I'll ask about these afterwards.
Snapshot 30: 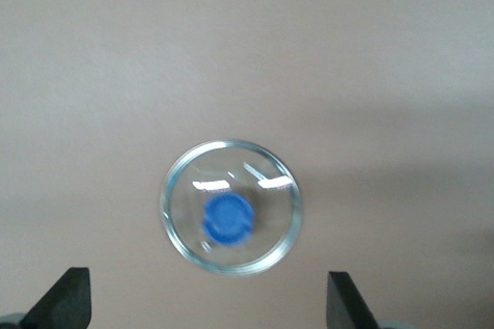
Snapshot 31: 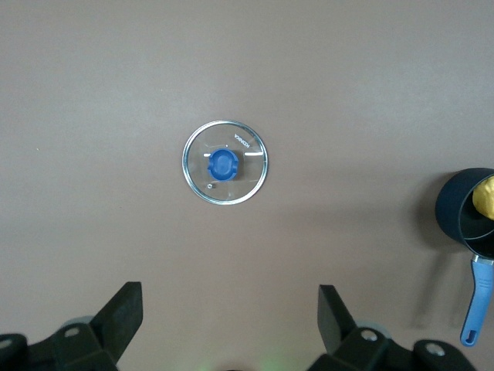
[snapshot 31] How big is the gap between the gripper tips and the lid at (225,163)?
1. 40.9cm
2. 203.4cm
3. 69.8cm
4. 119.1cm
1. 40.9cm

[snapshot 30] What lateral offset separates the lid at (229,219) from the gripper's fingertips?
Right: 0.4cm

